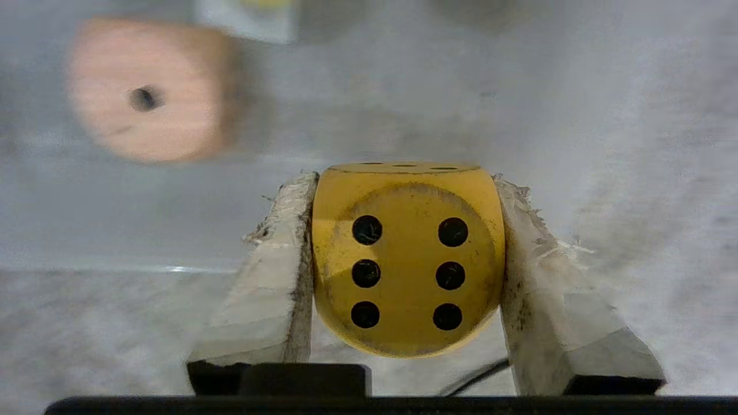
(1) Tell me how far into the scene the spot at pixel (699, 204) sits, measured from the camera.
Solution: 0.267 metres.
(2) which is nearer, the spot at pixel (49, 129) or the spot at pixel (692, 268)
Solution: The spot at pixel (49, 129).
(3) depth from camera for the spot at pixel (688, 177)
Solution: 0.254 metres.
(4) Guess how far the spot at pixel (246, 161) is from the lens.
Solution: 0.203 metres.
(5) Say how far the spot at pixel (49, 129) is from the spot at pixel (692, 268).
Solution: 0.443 metres.
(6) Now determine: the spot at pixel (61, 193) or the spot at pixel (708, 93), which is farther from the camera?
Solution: The spot at pixel (708, 93).
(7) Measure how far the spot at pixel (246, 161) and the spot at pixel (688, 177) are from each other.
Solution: 0.294 metres.
